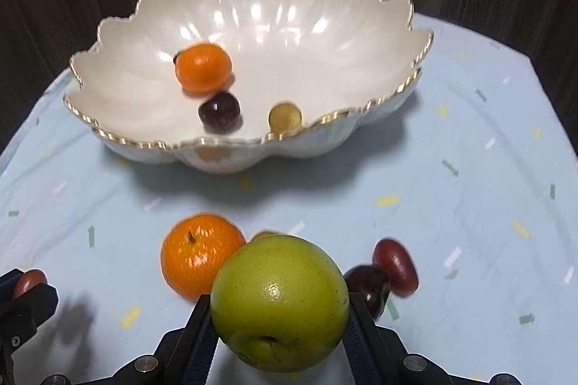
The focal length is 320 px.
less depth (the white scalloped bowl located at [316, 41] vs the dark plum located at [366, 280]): the dark plum
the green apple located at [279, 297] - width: 4.4 centimeters
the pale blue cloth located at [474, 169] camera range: 20.2 centimeters
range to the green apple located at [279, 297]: 9.0 centimeters
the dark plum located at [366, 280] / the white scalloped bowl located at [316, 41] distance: 24.3 centimeters
